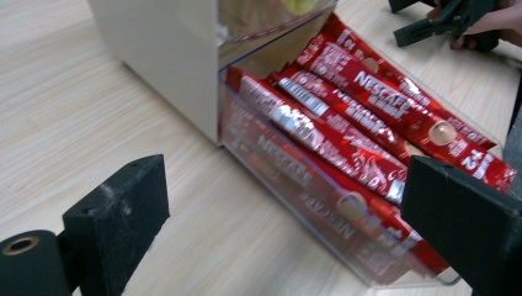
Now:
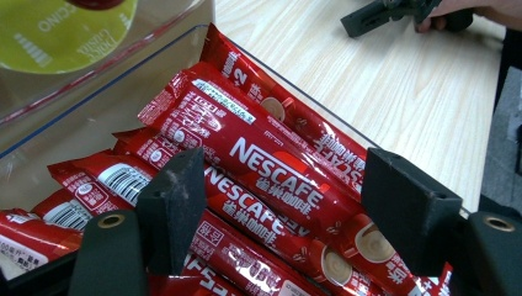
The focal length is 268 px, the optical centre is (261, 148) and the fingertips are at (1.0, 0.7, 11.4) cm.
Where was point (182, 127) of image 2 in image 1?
[325, 65]
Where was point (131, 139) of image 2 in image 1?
[281, 73]
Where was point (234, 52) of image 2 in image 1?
[347, 29]
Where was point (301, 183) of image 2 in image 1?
[397, 98]
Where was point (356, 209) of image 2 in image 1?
[430, 114]
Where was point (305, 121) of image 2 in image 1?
[391, 73]
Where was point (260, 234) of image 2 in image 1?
[368, 127]
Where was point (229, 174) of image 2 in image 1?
[350, 93]
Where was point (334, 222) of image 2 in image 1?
[417, 121]
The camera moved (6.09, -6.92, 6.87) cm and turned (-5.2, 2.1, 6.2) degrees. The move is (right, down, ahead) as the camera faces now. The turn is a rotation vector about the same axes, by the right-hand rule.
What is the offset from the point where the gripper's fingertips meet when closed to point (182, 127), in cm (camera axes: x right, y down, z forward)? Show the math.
Same point in image 1: (325, 65)
Lens distortion: small
Without the rotation = (325, 65) rotated by (5.2, -2.1, -6.2) degrees = (306, 32)
Disparity in x = 306 - 182 = 124 px
Pixels from centre = 306 - 261 = 45 px
Depth = (focal length × move right - pixels from centre × move ahead) / disparity = (268 × 6.09 - 45 × 6.87) / 124 = (1632.12 - 309.15) / 124 = 1322.97 / 124 = 10.7 cm
Right of the camera = (x - centre x) × depth / focal length = (182 - 261) × 10.7 / 268 = -3.2 cm
Down from the camera = (y - centre y) × depth / focal length = (127 - 148) × 10.7 / 268 = -0.8 cm
Offset = (right, down, depth) - fingertips = (-3.2, -0.8, 10.7) - (1.0, 0.7, 11.4) = (-4.2, -1.5, -0.7) cm
Between the fingers? maybe
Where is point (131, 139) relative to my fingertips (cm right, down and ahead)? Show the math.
Same point in image 1: (281, 73)
Lens distortion: small
Without the rotation = (281, 73) rotated by (5.2, -2.1, -6.2) degrees = (262, 45)
Disparity in x = 262 - 131 = 131 px
Pixels from centre = 262 - 261 = 1 px
Depth = (focal length × move right - pixels from centre × move ahead) / disparity = (268 × 6.09 - 1 × 6.87) / 131 = (1632.12 - 6.87) / 131 = 1625.25 / 131 = 12.4 cm
Right of the camera = (x - centre x) × depth / focal length = (131 - 261) × 12.4 / 268 = -6.0 cm
Down from the camera = (y - centre y) × depth / focal length = (139 - 148) × 12.4 / 268 = -0.4 cm
Offset = (right, down, depth) - fingertips = (-6.0, -0.4, 12.4) - (1.0, 0.7, 11.4) = (-7.0, -1.1, 1.0) cm
Between the fingers? no
